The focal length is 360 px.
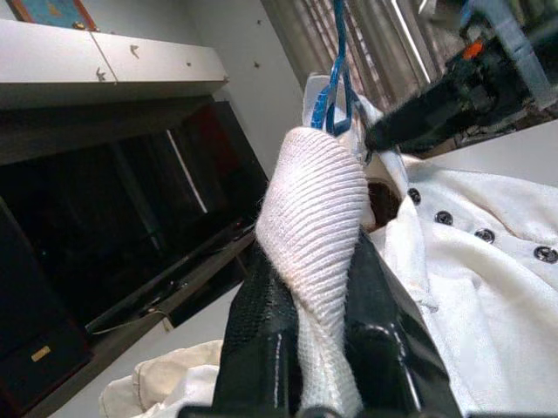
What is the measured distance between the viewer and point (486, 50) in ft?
0.708

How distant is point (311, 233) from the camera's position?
0.205ft

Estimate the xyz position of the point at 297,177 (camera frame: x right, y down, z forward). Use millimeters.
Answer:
(3, -6, 71)

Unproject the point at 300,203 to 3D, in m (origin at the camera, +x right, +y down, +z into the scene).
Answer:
(0.004, -0.001, 0.065)

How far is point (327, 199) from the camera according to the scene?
65 mm

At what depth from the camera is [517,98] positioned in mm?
215

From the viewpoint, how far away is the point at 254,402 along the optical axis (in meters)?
0.061

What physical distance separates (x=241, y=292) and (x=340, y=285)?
0.059 ft

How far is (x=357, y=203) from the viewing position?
0.221 feet

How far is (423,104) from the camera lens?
0.243 metres

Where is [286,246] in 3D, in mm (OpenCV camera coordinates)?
(1, 7, 63)

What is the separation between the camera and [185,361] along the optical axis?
42.1 cm

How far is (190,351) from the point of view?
43.4 cm
